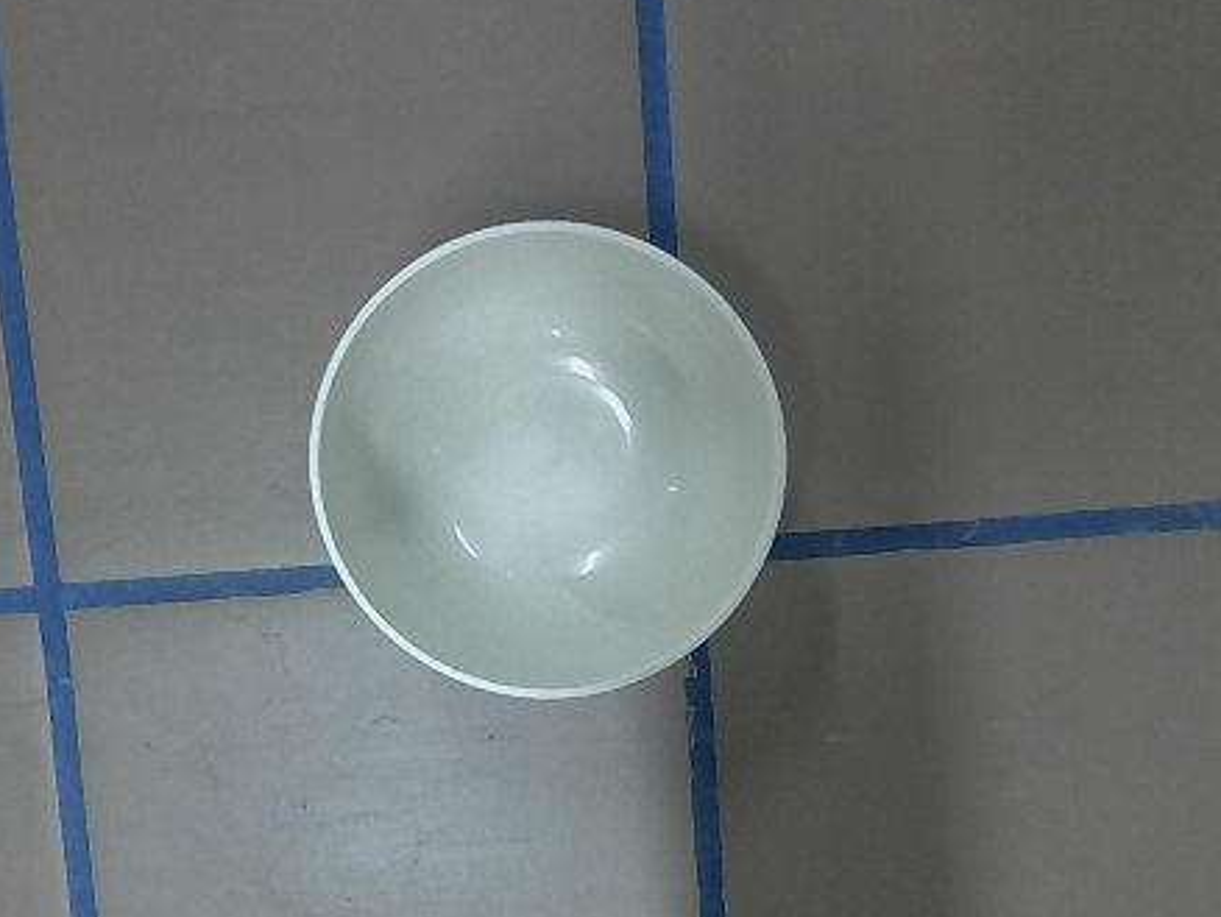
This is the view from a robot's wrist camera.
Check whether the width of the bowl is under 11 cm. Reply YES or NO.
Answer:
NO
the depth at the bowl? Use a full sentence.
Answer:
The bowl has a depth from the camera of 47.6 cm.
